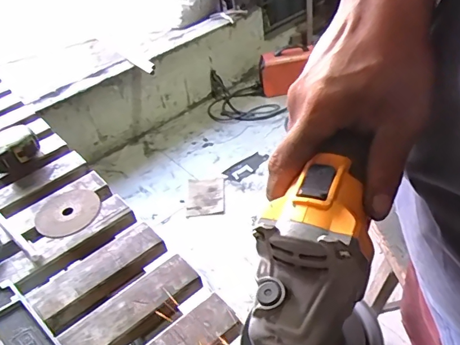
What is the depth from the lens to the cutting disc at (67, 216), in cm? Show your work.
Edge pixels: (34, 226), (100, 201)
Real size parallel to the image plane: about 9.9 cm
Apparent size = sqrt((100 - 34)^2 + (226 - 201)^2) = 71 px
Focal length: about 430 px
Depth = focal length * real size / apparent size = 430 * 9.9 / 71 = 60.0 cm
